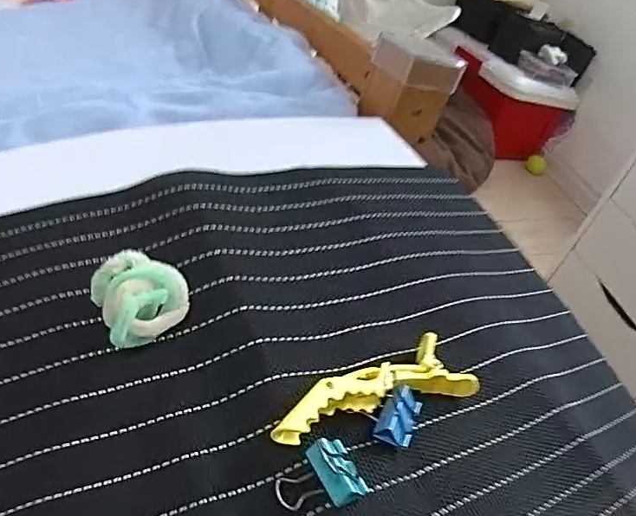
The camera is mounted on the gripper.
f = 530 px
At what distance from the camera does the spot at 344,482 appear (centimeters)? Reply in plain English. The estimated depth of the spot at 344,482 from the camera is 18.6 cm.
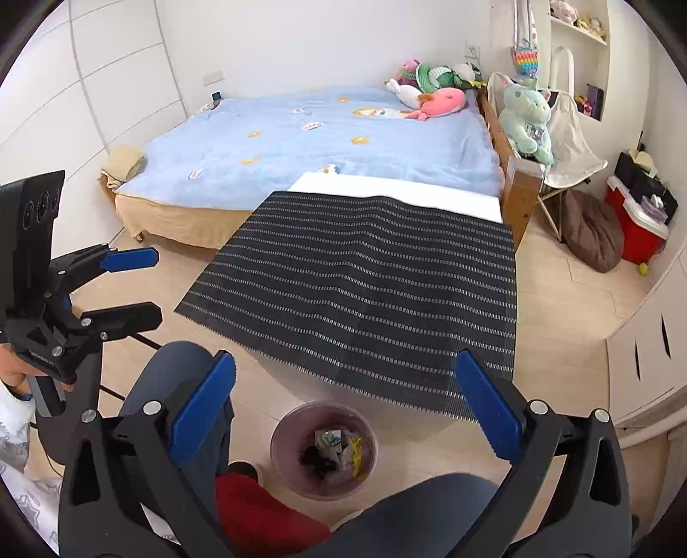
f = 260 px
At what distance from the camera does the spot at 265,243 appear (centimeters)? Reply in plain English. The estimated depth of the spot at 265,243 from the camera is 38.9 cm.
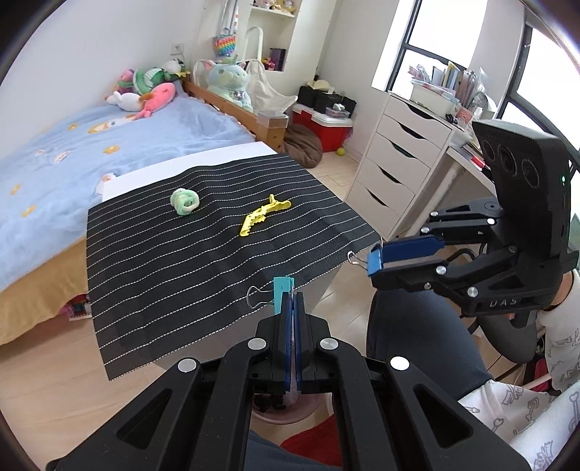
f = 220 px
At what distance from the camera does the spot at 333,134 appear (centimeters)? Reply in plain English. The estimated depth of the spot at 333,134 from the camera is 153.3 cm.
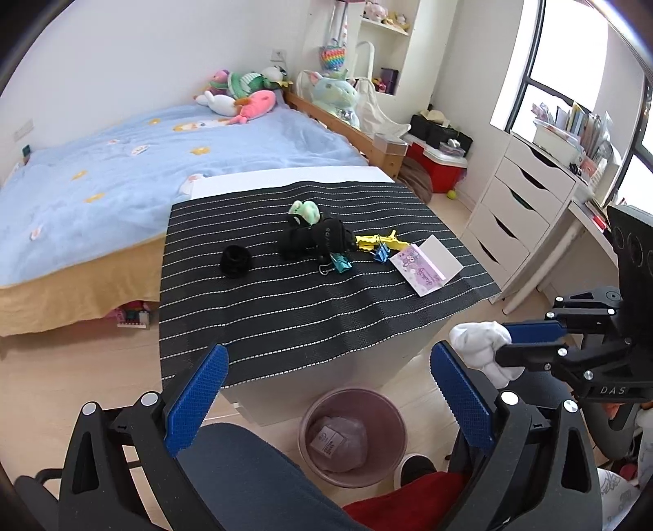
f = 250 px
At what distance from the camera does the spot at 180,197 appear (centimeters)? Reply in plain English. The estimated depth of the spot at 180,197 from the camera is 45.2 cm.
